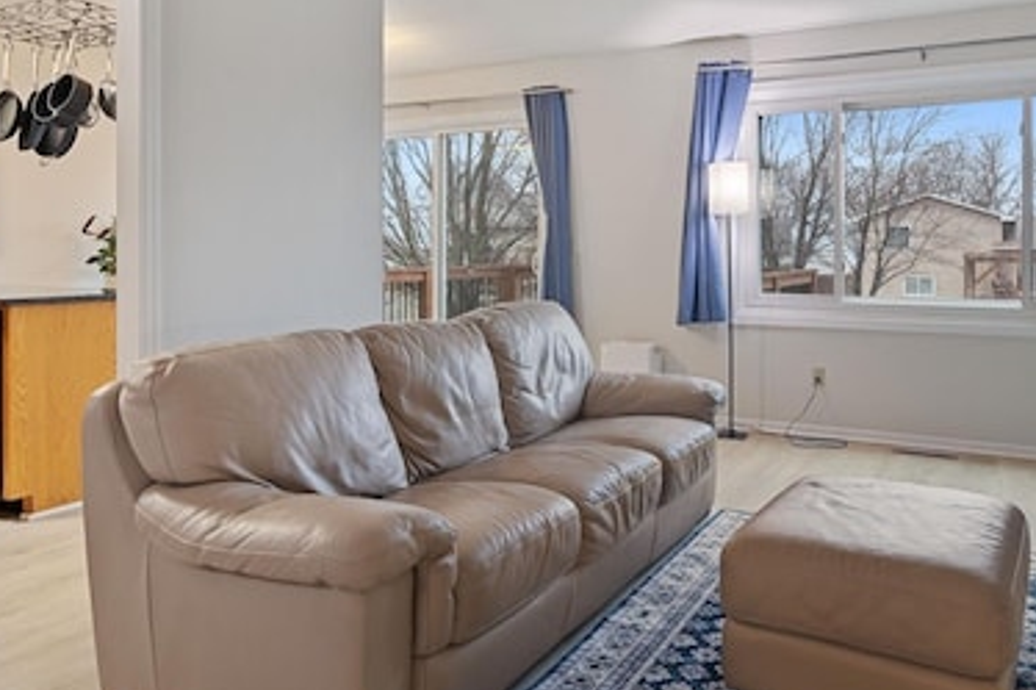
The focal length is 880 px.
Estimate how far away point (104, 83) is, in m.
4.047
